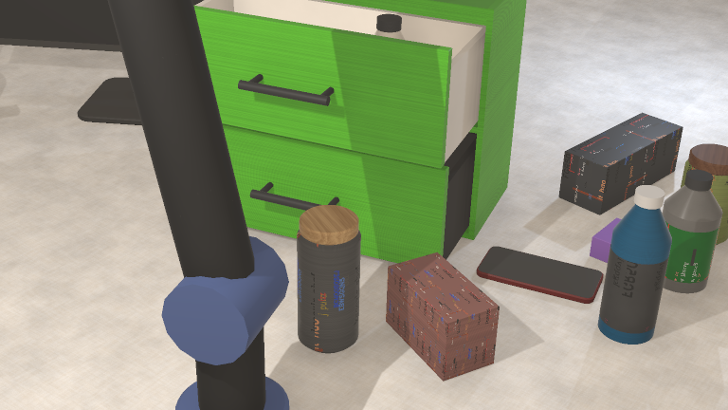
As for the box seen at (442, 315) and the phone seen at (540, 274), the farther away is the phone.
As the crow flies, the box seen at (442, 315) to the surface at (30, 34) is 0.9 m.
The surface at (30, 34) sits 1.6 m from the camera.
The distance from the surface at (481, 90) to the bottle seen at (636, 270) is 0.3 m.
